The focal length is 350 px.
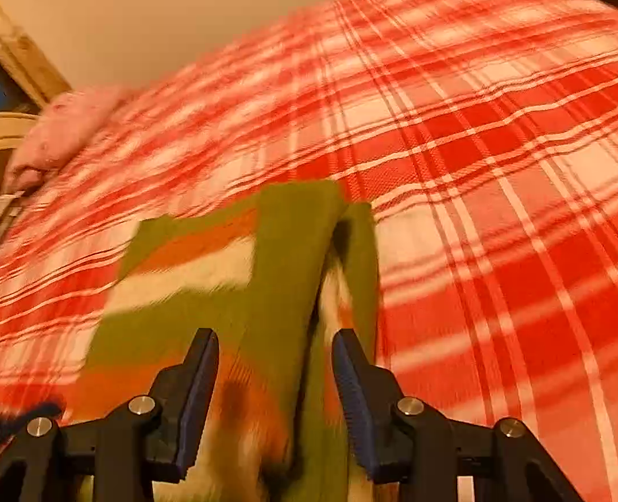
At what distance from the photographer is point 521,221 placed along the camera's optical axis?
0.200 metres

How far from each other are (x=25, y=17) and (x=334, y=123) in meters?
2.001

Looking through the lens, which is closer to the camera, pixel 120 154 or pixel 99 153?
pixel 120 154

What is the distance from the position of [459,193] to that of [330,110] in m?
0.197

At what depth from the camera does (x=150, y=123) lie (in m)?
0.701

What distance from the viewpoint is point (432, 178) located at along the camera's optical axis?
253 mm

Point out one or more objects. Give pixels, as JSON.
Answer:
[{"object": "sweater", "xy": [247, 287]}]

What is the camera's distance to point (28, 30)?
3.748 feet

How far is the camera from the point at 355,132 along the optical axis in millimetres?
324

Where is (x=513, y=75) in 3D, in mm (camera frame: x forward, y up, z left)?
(296, 182, -222)

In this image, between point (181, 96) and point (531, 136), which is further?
point (181, 96)

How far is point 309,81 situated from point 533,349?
441 millimetres

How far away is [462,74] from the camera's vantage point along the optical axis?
33.0 centimetres

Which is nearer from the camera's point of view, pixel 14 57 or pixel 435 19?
pixel 435 19

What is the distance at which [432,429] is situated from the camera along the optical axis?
0.071 meters

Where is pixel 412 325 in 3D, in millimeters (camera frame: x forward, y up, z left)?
(191, -42, -59)

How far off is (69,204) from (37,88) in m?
1.225

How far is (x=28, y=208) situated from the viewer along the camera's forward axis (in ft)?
2.608
